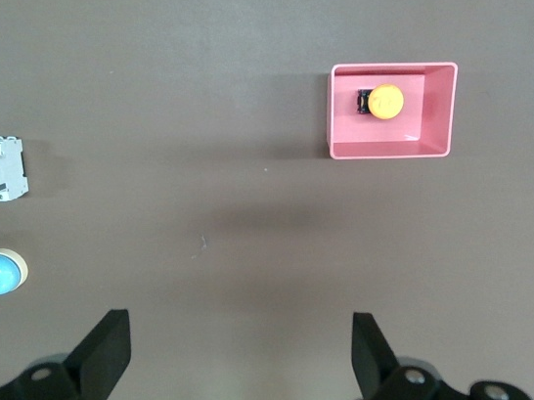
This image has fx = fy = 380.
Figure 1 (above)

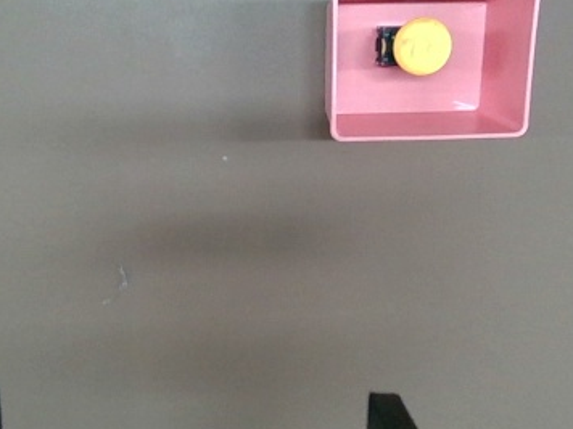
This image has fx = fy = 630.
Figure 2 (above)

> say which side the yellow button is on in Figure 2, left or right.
Right.
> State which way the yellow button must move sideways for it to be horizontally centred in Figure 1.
Left.
